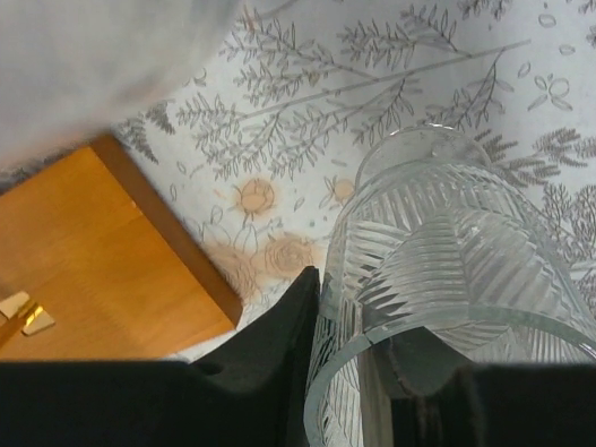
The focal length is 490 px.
In this picture, how far from the camera is pixel 416,143? A rough figure will do.
21 centimeters
In this picture, how far from the camera is pixel 421,325? A rough figure will do.
9 centimeters
In this picture, how far from the camera is pixel 55,77? A rough figure will do.
23 centimeters
